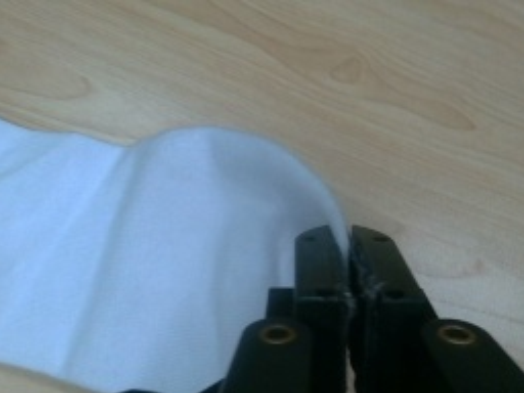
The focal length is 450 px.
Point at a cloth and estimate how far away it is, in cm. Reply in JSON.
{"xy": [74, 256], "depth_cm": 15.0}
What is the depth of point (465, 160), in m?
0.183
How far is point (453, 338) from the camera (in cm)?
7.2
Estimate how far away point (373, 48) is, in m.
0.196
